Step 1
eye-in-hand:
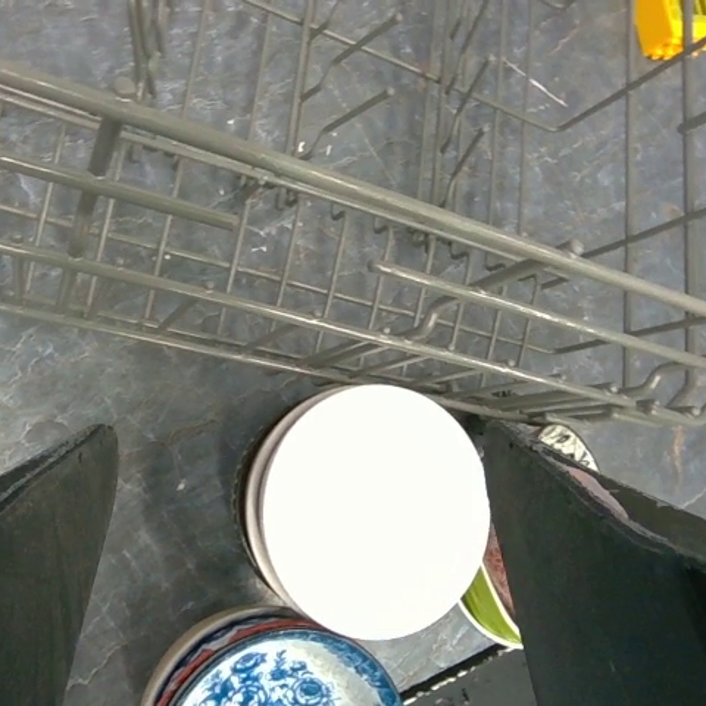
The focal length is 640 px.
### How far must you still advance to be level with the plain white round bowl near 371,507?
Approx. 1.8 in.

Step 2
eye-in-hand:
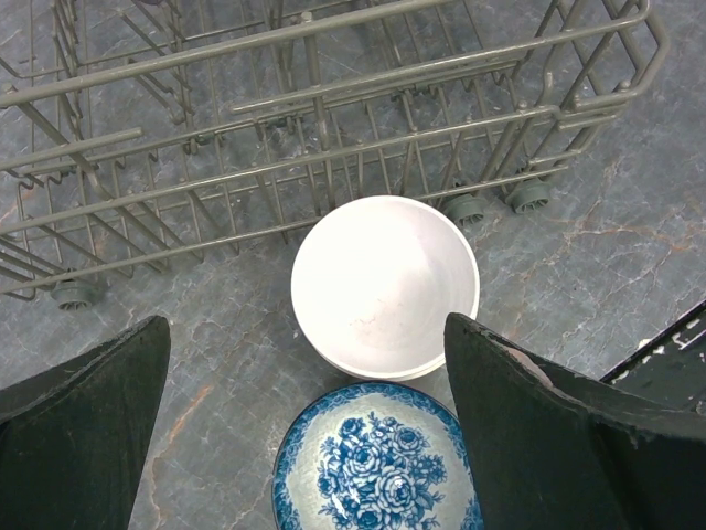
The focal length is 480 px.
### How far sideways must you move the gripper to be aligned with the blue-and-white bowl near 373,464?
Around 1.7 in right.

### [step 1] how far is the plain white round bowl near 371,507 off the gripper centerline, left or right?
It comes to 1.2 in right.

